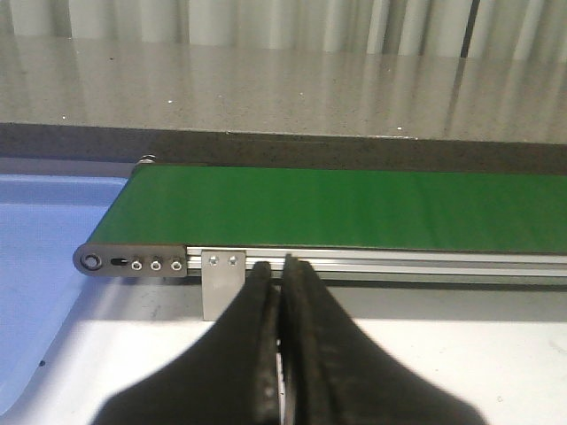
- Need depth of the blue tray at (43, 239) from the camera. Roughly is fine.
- 0.44 m
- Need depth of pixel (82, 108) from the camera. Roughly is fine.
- 0.54 m
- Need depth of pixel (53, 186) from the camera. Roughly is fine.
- 0.50 m
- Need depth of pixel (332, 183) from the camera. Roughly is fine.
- 0.43 m
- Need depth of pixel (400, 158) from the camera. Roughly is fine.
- 0.51 m
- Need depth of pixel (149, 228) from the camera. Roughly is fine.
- 0.34 m
